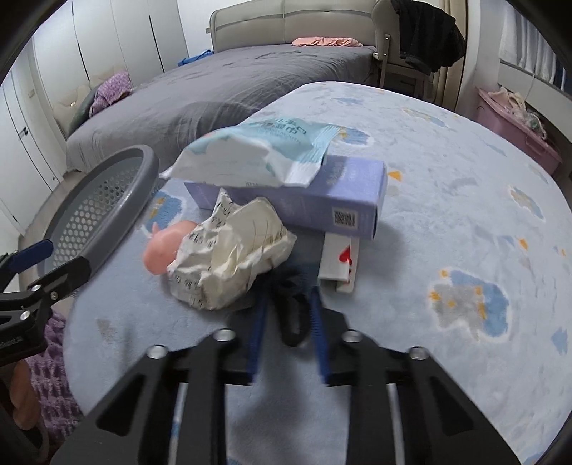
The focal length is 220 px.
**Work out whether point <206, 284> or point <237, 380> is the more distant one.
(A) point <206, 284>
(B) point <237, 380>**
A

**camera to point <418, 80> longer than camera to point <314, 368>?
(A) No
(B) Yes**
B

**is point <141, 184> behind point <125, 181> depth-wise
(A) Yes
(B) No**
B

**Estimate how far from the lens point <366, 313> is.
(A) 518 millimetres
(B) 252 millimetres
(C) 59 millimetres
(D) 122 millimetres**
D

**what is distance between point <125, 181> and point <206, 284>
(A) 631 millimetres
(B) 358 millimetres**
B

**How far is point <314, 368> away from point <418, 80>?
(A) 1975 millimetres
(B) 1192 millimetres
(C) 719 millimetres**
A

